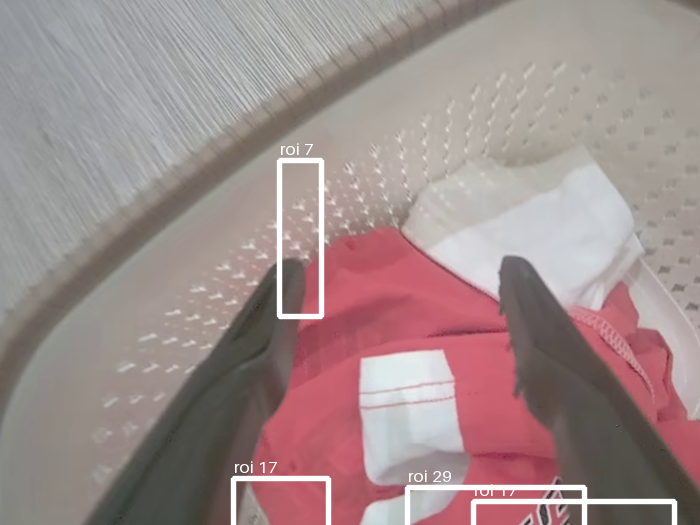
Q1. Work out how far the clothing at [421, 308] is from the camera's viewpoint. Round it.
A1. About 20 cm.

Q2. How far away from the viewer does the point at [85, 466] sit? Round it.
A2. About 19 cm.

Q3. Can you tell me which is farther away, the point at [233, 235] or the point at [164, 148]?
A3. The point at [164, 148].

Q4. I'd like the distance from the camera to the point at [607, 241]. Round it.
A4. About 23 cm.

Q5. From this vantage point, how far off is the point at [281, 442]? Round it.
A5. About 20 cm.

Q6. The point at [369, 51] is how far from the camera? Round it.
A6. About 16 cm.

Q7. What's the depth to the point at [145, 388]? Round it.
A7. About 21 cm.

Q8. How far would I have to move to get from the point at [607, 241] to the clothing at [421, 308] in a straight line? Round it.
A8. About 11 cm.

